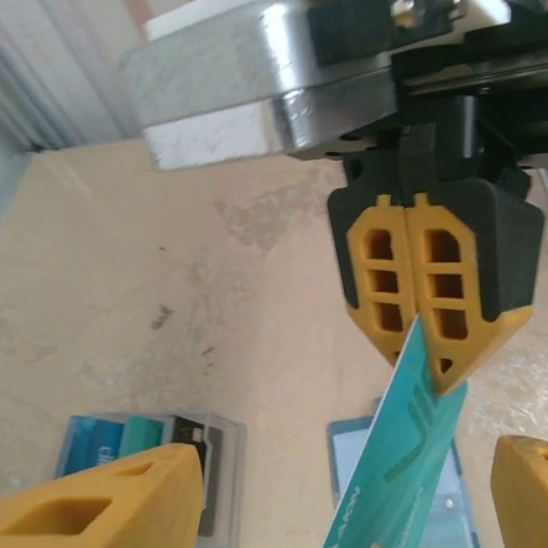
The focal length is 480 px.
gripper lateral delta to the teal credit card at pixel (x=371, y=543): 0.8 centimetres to the right.
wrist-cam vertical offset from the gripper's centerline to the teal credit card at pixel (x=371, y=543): 4.3 centimetres down.
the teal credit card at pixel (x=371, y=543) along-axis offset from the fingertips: 1.3 centimetres.
